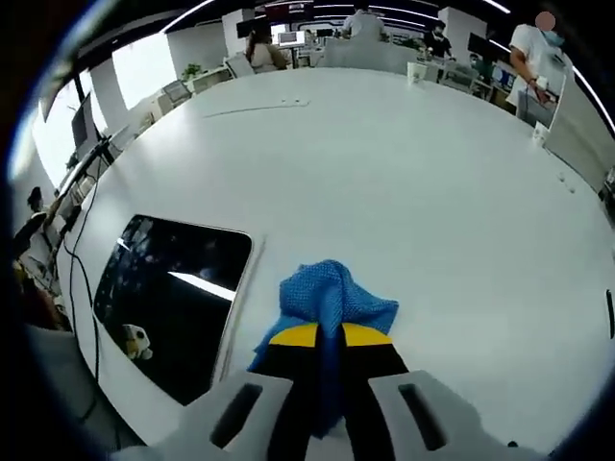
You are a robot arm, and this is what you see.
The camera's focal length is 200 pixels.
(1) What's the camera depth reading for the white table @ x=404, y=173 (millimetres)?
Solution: 210
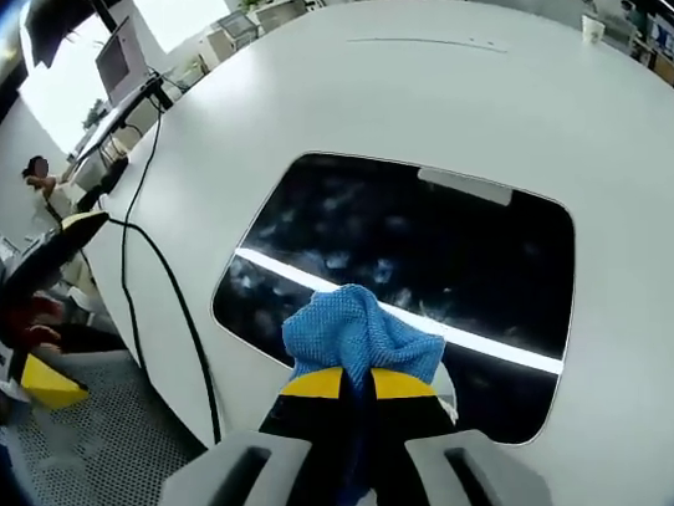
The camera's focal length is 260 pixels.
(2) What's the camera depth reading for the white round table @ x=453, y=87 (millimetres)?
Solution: 229
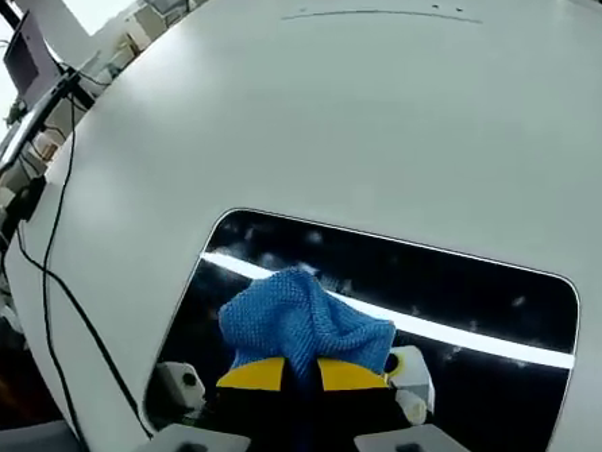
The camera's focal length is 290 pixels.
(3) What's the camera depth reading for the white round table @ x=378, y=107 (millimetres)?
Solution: 203
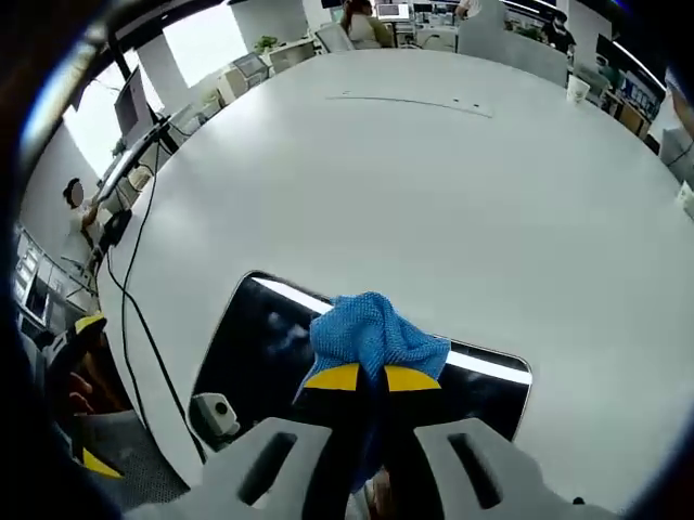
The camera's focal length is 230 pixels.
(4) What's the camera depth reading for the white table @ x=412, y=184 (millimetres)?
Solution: 198
